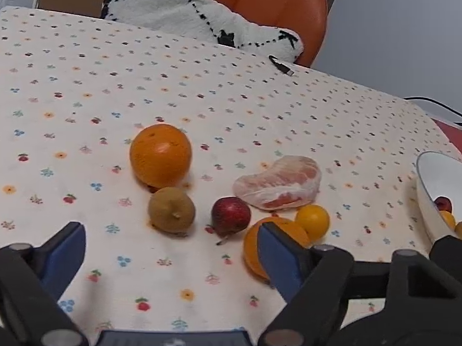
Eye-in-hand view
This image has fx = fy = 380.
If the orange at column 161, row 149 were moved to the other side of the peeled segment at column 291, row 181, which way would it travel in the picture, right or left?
right
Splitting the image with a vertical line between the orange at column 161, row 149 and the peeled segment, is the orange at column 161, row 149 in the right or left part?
left
